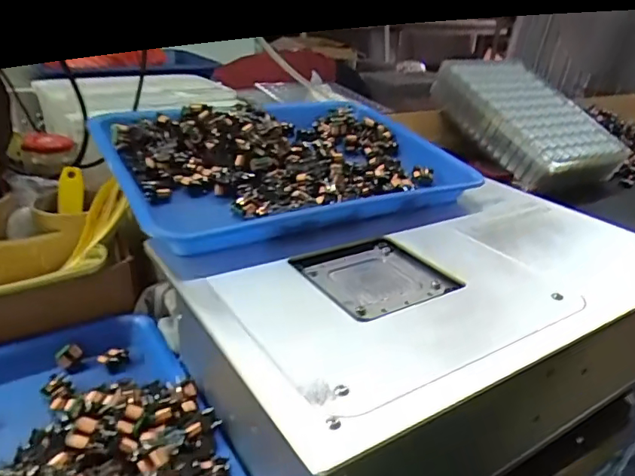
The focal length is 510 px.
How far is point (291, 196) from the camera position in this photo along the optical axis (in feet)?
1.459

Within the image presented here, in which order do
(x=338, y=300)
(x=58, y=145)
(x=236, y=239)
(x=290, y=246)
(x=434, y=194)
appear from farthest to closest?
(x=58, y=145)
(x=434, y=194)
(x=290, y=246)
(x=236, y=239)
(x=338, y=300)

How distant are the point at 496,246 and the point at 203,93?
68.5 centimetres

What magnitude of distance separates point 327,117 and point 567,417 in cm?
40.7

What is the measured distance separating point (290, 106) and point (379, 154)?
13.0 cm

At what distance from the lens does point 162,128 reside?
49.8 centimetres

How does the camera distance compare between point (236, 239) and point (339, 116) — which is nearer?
point (236, 239)

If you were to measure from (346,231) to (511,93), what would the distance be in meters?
0.744

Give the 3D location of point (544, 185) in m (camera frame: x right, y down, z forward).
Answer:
(0.397, -0.092, 0.870)

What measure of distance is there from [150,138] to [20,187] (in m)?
0.246

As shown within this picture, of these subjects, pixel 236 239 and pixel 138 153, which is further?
pixel 138 153

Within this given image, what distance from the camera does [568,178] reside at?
89.0 cm

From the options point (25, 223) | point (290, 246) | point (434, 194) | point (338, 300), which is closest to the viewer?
point (338, 300)

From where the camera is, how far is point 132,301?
51.9 cm

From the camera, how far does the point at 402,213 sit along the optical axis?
476 mm

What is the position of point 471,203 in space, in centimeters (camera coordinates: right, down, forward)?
(15.4, -3.4, 50.2)

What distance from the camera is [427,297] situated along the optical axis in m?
0.354

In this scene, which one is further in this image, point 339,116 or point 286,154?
point 339,116

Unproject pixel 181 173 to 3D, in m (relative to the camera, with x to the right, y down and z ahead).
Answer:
(-0.122, -0.058, 0.470)

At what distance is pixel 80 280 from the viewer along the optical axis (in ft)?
1.572

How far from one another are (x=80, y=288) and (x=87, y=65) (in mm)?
673

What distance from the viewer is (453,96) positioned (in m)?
1.082

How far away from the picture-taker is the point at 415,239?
1.420 ft
